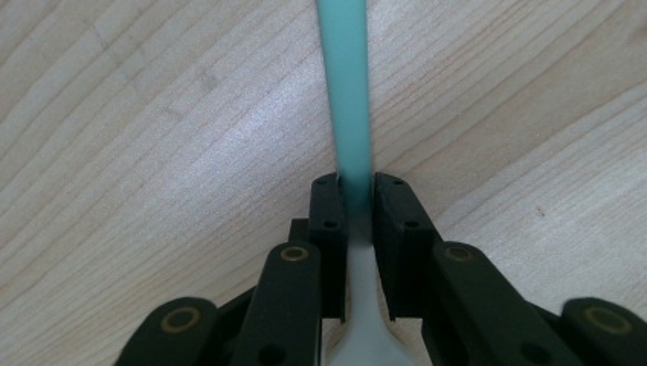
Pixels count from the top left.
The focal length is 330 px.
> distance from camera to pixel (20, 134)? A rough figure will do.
11 cm.
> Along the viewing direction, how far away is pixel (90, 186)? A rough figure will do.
11 cm.
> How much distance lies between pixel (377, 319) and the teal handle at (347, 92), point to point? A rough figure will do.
7 cm.
